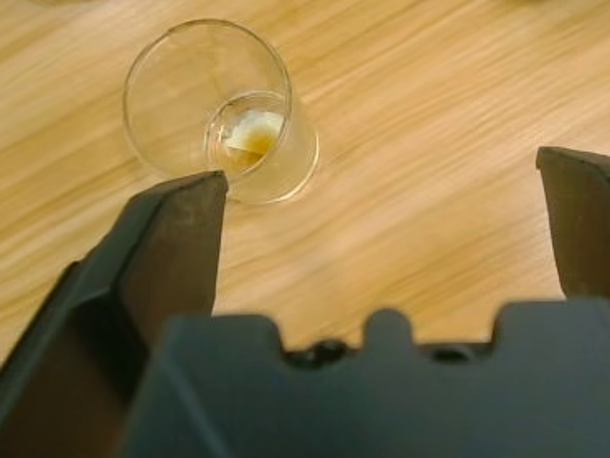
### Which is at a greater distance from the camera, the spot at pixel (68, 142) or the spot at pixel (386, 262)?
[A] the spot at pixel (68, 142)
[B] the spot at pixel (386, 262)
[A] the spot at pixel (68, 142)

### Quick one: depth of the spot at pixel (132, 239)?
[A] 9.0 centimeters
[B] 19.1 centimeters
[A] 9.0 centimeters

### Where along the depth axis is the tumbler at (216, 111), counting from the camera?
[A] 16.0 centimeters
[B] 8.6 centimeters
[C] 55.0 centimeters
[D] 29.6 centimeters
[D] 29.6 centimeters

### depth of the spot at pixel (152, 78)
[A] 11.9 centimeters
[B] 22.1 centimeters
[B] 22.1 centimeters

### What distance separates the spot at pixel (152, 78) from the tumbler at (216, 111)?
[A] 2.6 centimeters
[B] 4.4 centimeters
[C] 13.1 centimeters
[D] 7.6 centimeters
[D] 7.6 centimeters

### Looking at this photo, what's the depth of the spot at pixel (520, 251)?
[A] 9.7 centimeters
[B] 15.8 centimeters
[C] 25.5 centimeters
[C] 25.5 centimeters

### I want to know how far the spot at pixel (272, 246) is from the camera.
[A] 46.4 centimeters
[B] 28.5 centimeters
[B] 28.5 centimeters

